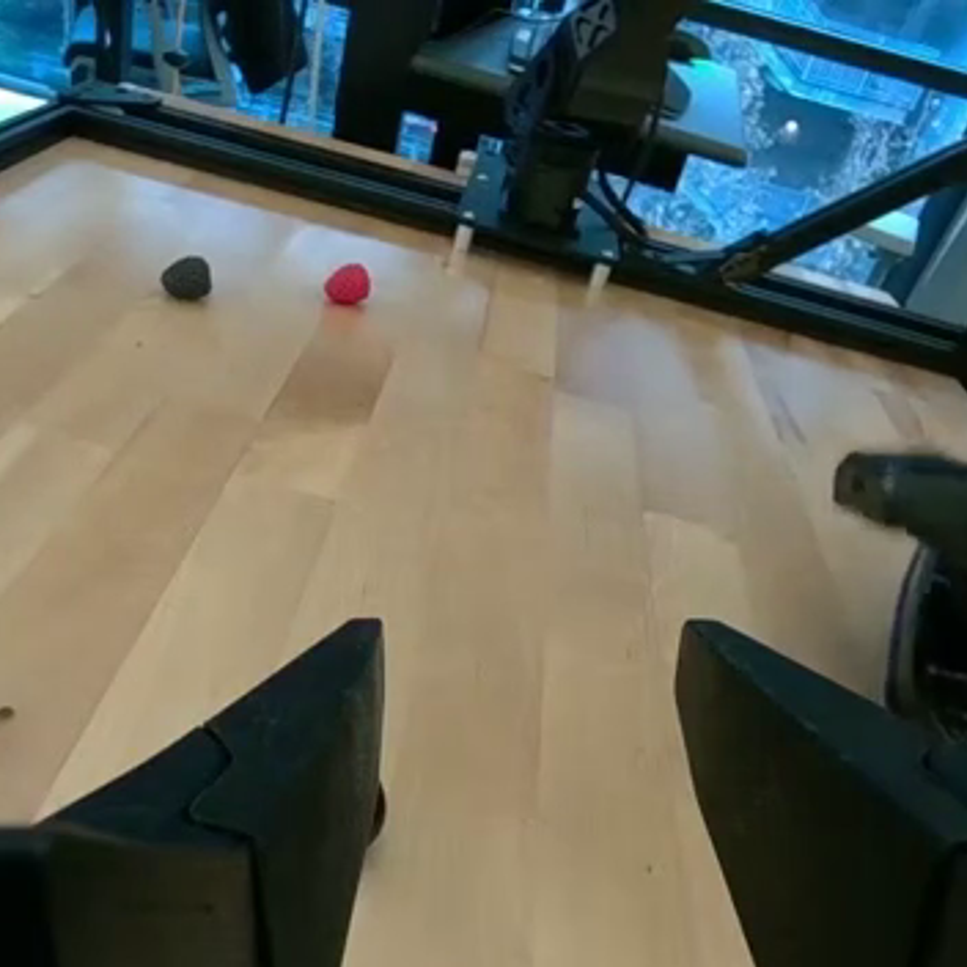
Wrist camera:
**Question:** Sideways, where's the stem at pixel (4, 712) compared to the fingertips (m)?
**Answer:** left 0.138

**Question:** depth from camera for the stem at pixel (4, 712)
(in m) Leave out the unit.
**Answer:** 0.263

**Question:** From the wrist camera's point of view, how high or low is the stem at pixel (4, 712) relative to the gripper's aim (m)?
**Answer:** down 0.093

